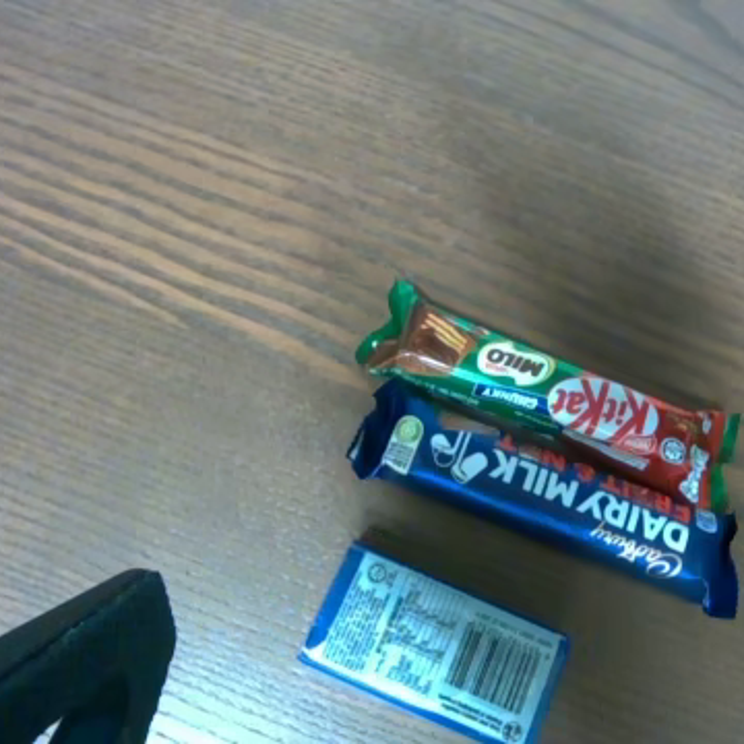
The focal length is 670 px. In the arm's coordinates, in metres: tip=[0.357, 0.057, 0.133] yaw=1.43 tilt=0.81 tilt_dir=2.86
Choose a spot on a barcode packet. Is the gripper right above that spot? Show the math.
Barcode packet: at (422, 643)
Where the gripper would land: (412, 611)
Offset right in the image ≈ 0.003 m
Offset up in the image ≈ -0.009 m
Image right, in the arm's axes = (cos(yaw), sin(yaw)) = (cos(1.43), sin(1.43)) = (0.140, 0.990)
Image up, in the arm's axes = (-sin(yaw), cos(yaw)) = (-0.990, 0.140)
Move = offset right × image right + offset up × image up = 0.003 × (0.140, 0.990) + (-0.009) × (-0.990, 0.140) = (0.009, 0.002) m
Goal = tip + move = (0.357, 0.057) + (0.009, 0.002) = (0.366, 0.059) m
Length of the move = √(0.009² + 0.002²) = 0.009 m
Lined up (within 0.02 m)? 0.009 < 0.02, so yes
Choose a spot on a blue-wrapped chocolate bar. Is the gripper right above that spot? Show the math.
Blue-wrapped chocolate bar: at (616, 523)
Where the gripper would land: (412, 611)
Offset right in the image ≈ 0.069 m
Offset up in the image ≈ 0.029 m
Image right, in the arm's axes = (cos(yaw), sin(yaw)) = (cos(1.43), sin(1.43)) = (0.140, 0.990)
Image up, in the arm's axes = (-sin(yaw), cos(yaw)) = (-0.990, 0.140)
Move = offset right × image right + offset up × image up = 0.069 × (0.140, 0.990) + 0.029 × (-0.990, 0.140) = (-0.019, 0.072) m
Goal = tip + move = (0.357, 0.057) + (-0.019, 0.072) = (0.338, 0.129) m
Length of the move = √((-0.019)² + 0.072²) = 0.074 m
Lined up (within 0.02 m)? 0.074 ≥ 0.02, so no
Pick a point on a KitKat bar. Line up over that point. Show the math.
KitKat bar: at (662, 443)
Where the gripper would land: (412, 611)
Offset right in the image ≈ 0.085 m
Offset up in the image ≈ 0.056 m
Image right, in the arm's axes = (cos(yaw), sin(yaw)) = (cos(1.43), sin(1.43)) = (0.140, 0.990)
Image up, in the arm's axes = (-sin(yaw), cos(yaw)) = (-0.990, 0.140)
Move = offset right × image right + offset up × image up = 0.085 × (0.140, 0.990) + 0.056 × (-0.990, 0.140) = (-0.044, 0.092) m
Goal = tip + move = (0.357, 0.057) + (-0.044, 0.092) = (0.313, 0.149) m
Length of the move = √((-0.044)² + 0.092²) = 0.102 m
Lined up already (within 0.02 m)? 0.102 ≥ 0.02, so no
